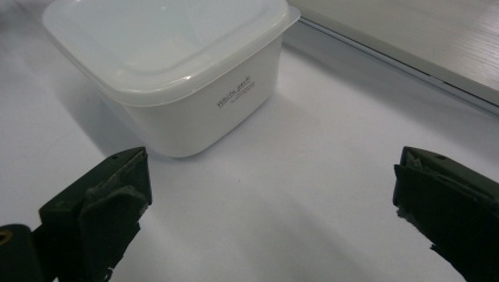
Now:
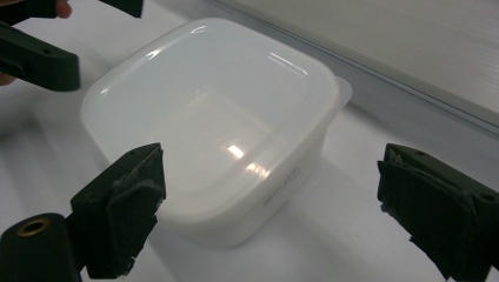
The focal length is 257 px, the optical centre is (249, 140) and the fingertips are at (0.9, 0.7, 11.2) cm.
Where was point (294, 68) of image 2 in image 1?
out of view
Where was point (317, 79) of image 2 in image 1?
[269, 2]
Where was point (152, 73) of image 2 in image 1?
out of view
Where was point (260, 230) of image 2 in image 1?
[216, 146]
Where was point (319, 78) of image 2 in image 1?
[272, 2]
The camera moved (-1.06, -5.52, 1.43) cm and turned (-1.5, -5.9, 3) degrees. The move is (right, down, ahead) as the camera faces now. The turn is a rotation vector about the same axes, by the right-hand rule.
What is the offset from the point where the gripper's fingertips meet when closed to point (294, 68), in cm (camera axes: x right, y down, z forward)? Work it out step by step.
Match in image 1: out of view, so can't triangulate
Depth by eye ≈ 13.7 cm
Right of the camera = (x - centre x) · depth / focal length = (294 - 249) · 13.7 / 257 = 2.4 cm
Down from the camera = (y - centre y) · depth / focal length = (68 - 140) · 13.7 / 257 = -3.8 cm
Offset = (right, down, depth) - fingertips = (2.4, -3.8, 13.7) - (0.9, 0.7, 11.2) = (1.5, -4.5, 2.5) cm
If I closed now, would that point be between the fingertips? no
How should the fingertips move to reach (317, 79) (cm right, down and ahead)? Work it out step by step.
Match in image 1: (269, 2)
Lens distortion: small
Corrected for the turn = (269, 2) rotated by (1.5, 5.9, -3) degrees = (289, -10)
Disparity in y = -10 - 79 = -89 px
Pixels from centre = -10 - 140 = -150 px
Depth = (focal length · move down - pixels from centre · move ahead) / disparity = (257 · (-5.52) - (-150) · 1.43) / (-89) = (-1418.64 - (-214.5)) / (-89) = -1204.14 / (-89) = 13.5 cm
Right of the camera = (x - centre x) · depth / focal length = (317 - 249) · 13.5 / 257 = 3.6 cm
Down from the camera = (y - centre y) · depth / focal length = (79 - 140) · 13.5 / 257 = -3.2 cm
Offset = (right, down, depth) - fingertips = (3.6, -3.2, 13.5) - (0.9, 0.7, 11.2) = (2.7, -3.9, 2.3) cm
If I closed now, would that point be between the fingertips? no
